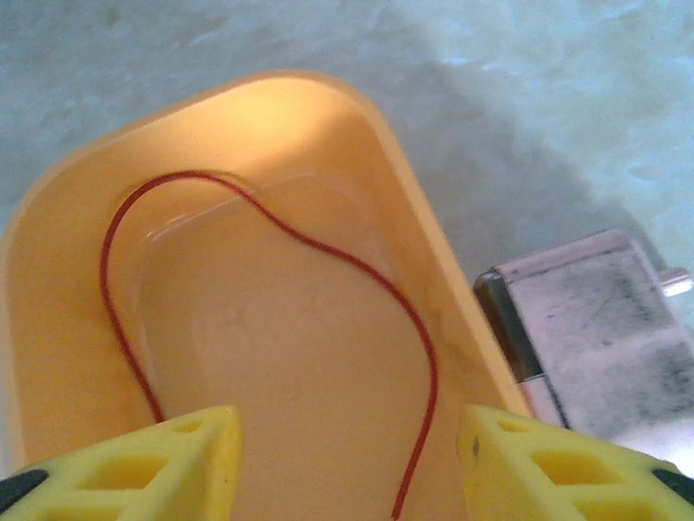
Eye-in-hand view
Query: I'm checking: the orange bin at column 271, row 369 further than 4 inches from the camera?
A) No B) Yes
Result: B) Yes
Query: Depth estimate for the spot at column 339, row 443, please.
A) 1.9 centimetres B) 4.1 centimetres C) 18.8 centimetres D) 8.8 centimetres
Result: C) 18.8 centimetres
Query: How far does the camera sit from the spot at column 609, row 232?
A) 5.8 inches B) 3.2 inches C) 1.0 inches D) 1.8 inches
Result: A) 5.8 inches
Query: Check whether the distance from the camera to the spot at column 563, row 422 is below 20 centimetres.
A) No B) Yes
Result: B) Yes
